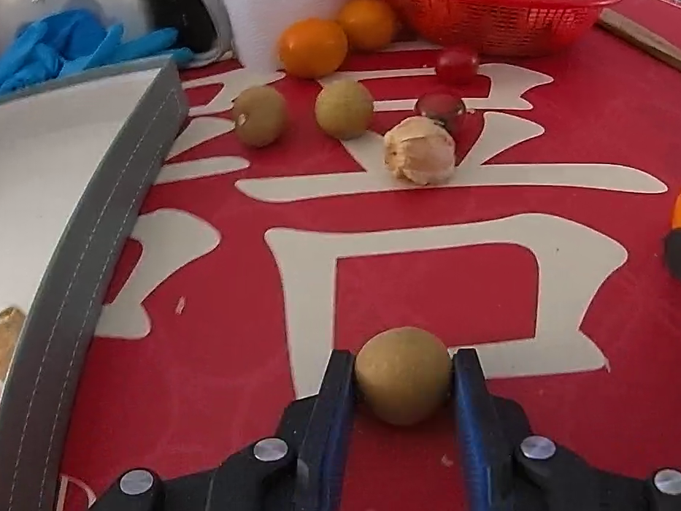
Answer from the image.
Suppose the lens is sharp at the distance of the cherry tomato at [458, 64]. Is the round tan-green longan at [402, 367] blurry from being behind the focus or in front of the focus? In front of the focus.
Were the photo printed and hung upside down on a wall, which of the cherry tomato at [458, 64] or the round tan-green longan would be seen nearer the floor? The cherry tomato.
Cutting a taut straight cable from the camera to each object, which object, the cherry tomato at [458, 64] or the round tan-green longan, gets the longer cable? The cherry tomato.
